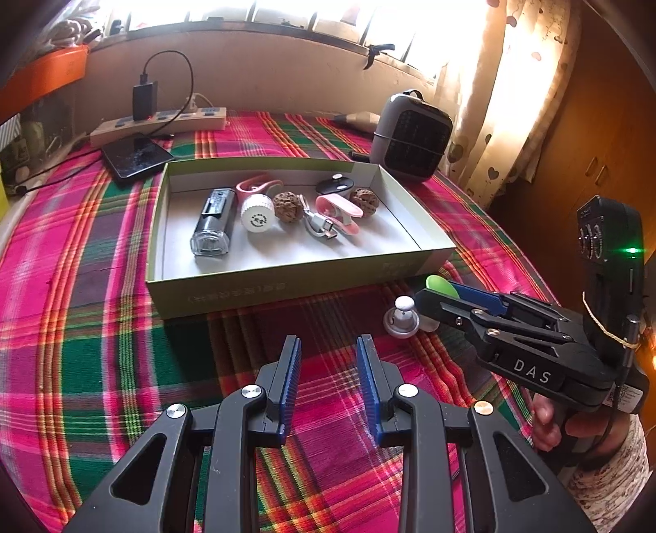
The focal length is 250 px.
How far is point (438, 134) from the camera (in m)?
0.31
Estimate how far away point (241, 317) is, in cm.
14.9
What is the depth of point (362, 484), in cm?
10.1
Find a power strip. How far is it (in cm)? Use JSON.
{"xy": [208, 117], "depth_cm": 31.1}
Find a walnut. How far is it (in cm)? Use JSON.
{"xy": [288, 208], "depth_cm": 19.9}
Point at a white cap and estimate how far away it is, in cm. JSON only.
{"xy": [258, 215], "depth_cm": 18.6}
